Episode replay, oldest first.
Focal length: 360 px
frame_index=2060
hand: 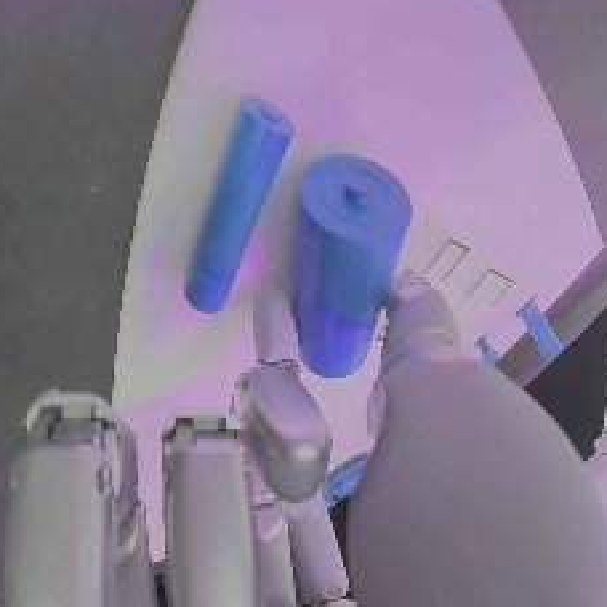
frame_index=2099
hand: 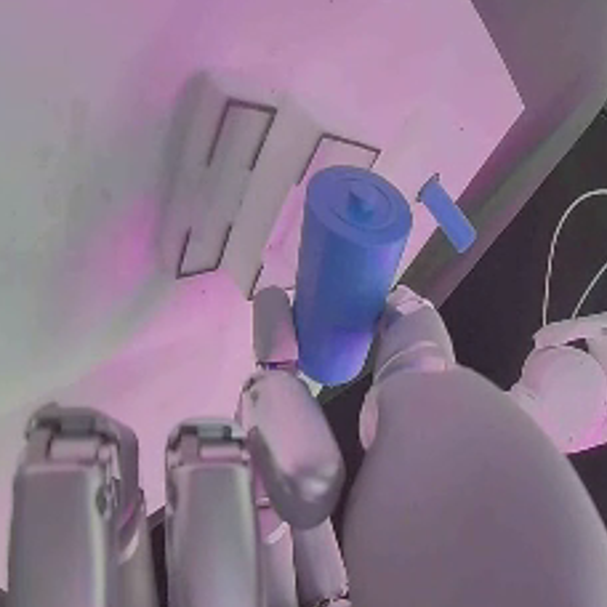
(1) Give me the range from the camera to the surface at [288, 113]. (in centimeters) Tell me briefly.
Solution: 11.1 cm.
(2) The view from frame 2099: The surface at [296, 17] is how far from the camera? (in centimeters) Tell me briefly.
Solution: 10.1 cm or so.
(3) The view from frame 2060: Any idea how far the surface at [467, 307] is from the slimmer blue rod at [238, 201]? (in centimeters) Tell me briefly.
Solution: About 14.2 cm.
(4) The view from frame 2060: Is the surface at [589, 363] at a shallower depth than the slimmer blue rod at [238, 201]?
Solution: No.
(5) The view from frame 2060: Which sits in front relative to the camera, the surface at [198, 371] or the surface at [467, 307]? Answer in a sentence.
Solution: It's the surface at [198, 371].
